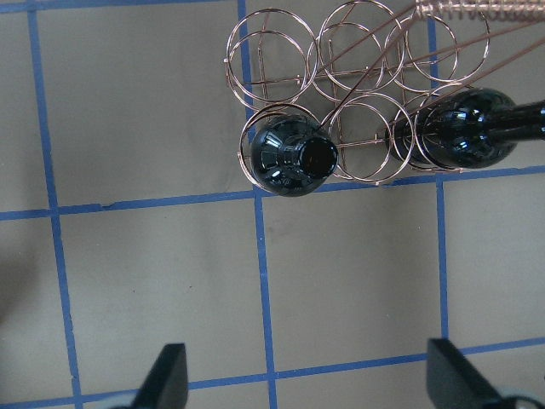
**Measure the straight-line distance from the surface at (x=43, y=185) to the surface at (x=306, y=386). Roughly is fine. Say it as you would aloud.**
Forty-two centimetres

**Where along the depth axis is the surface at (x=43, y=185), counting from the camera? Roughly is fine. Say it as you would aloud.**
Forty-seven centimetres

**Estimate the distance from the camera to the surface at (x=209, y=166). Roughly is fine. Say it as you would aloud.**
Forty-eight centimetres

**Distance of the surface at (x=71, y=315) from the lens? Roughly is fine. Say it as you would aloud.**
Forty-eight centimetres

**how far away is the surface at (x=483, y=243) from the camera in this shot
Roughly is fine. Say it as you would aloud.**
Fifty-three centimetres

